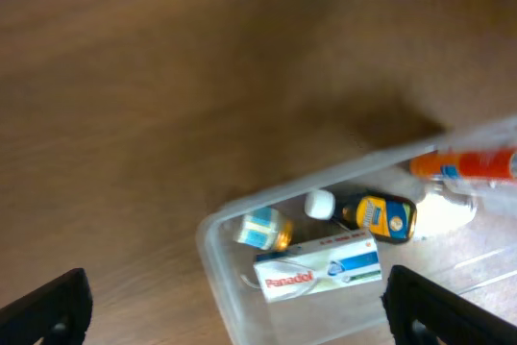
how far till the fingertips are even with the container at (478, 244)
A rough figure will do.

23 cm.

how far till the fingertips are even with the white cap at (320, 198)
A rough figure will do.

21 cm.

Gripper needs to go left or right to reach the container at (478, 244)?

Right.

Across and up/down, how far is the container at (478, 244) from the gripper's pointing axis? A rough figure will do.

29 cm right, then 17 cm down.

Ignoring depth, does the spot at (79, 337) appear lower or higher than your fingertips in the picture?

Lower.

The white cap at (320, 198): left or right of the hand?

Right.

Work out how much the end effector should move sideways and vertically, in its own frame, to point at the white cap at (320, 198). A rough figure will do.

8 cm right, then 9 cm down.

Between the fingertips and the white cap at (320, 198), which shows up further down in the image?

The fingertips.

